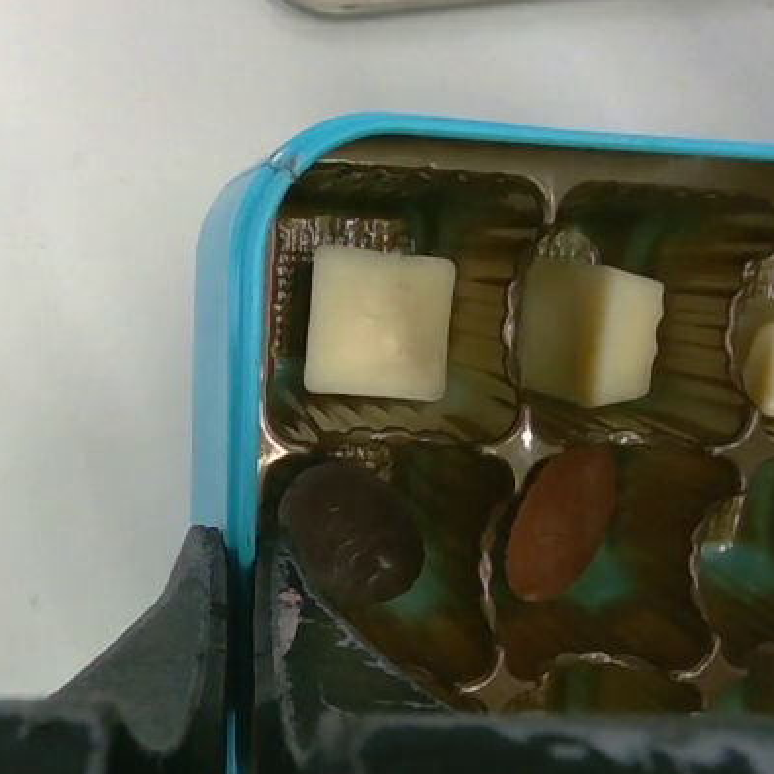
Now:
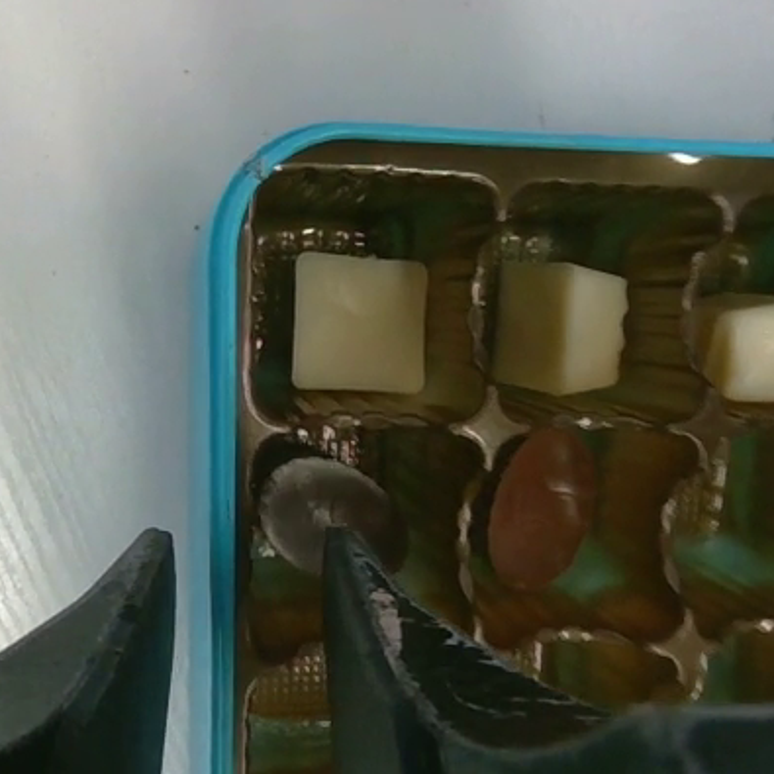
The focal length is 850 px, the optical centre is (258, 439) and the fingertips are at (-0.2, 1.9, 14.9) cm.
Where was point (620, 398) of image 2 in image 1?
[652, 412]
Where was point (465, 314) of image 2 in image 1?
[500, 322]
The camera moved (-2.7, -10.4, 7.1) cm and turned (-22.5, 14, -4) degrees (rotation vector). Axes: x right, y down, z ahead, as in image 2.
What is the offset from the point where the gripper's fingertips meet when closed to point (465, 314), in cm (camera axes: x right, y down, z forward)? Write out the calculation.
In image 1: (500, 322)
Lens distortion: small
Without the rotation = (500, 322) rotated by (22.5, -14, 4) degrees = (322, -33)
Parallax in y = -33 - 314 = -347 px
Pixels from centre = -33 - 439 = -472 px
Depth = (focal length * move down - pixels from centre * move ahead) / parallax = (850 * (-10.4) - (-472) * 7.1) / (-347) = (-8840 - (-3351.2)) / (-347) = -5488.8 / (-347) = 15.8 cm
Right of the camera = (x - centre x) * depth / focal length = (465 - 258) * 15.8 / 850 = 3.8 cm
Down from the camera = (y - centre y) * depth / focal length = (314 - 439) * 15.8 / 850 = -2.3 cm
Offset = (right, down, depth) - fingertips = (3.8, -2.3, 15.8) - (-0.2, 1.9, 14.9) = (4.0, -4.2, 0.9) cm
Would closing now pinch that exact spot? no
